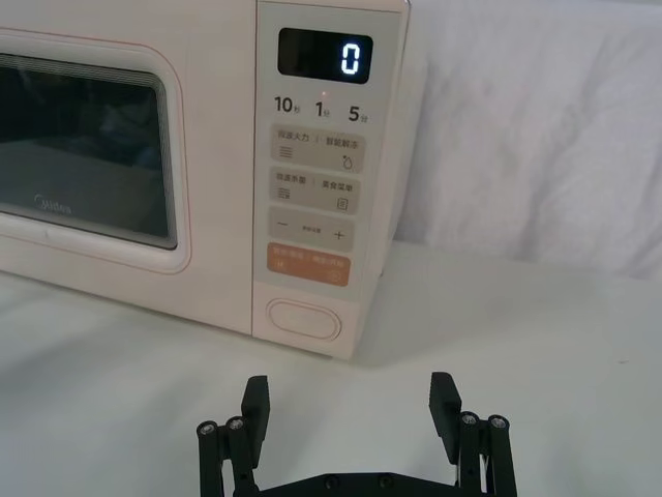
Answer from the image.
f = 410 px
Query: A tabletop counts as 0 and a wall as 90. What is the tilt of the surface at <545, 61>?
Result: 88 degrees
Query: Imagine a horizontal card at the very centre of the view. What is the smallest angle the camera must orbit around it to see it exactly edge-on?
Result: 27 degrees
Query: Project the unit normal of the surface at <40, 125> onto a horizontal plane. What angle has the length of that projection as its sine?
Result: 87 degrees
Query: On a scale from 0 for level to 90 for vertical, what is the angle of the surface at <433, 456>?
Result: 0 degrees
